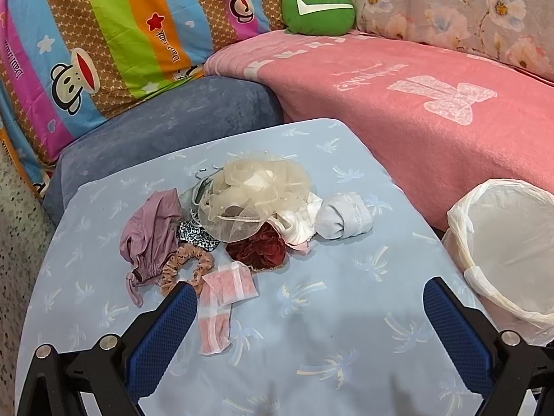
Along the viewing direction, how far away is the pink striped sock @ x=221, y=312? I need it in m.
0.270 m from the camera.
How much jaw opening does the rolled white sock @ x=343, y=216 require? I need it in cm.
Approximately 6.7 cm.
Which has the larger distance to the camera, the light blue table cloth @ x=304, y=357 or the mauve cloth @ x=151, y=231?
It would be the mauve cloth.
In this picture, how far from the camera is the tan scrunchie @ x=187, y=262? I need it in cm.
The depth is 32.5 cm.
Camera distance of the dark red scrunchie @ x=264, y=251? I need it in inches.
The camera is 11.6 in from the dark red scrunchie @ x=264, y=251.
